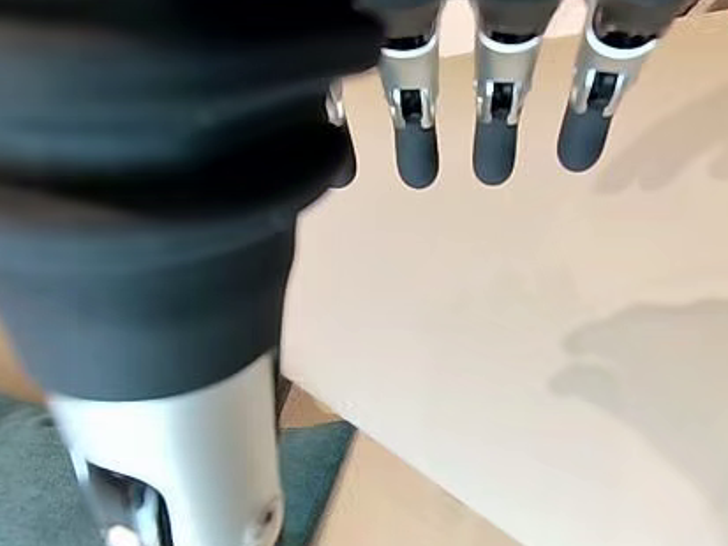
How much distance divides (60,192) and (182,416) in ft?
0.08

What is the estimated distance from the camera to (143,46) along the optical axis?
0.139 feet

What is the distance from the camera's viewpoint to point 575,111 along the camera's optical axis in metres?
0.14

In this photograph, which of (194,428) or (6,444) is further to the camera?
(6,444)

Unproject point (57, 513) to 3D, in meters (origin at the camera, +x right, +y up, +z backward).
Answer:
(-0.227, -0.179, -0.421)

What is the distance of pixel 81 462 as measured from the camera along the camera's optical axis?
0.06m

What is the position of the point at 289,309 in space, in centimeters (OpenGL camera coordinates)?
(-5.0, -2.5, -37.6)

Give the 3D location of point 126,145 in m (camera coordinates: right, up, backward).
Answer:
(-0.019, 0.010, -0.047)

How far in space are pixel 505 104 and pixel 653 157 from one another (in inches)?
4.01

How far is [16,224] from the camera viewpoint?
0.05m

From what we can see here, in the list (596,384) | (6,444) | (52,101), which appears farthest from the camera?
(6,444)

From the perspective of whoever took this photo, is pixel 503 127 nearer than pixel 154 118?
No

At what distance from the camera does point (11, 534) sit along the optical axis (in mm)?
413

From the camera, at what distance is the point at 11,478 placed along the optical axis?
0.44 meters

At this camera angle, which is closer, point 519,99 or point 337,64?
point 337,64

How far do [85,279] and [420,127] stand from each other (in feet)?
0.38

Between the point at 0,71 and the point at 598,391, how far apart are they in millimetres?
218

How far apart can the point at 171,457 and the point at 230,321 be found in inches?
0.68

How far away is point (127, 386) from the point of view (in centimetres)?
5.6

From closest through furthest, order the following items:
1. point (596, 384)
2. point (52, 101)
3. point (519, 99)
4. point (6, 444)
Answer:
point (52, 101)
point (519, 99)
point (596, 384)
point (6, 444)

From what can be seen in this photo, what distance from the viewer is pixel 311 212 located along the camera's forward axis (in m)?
0.38

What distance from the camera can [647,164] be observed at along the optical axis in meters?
0.22
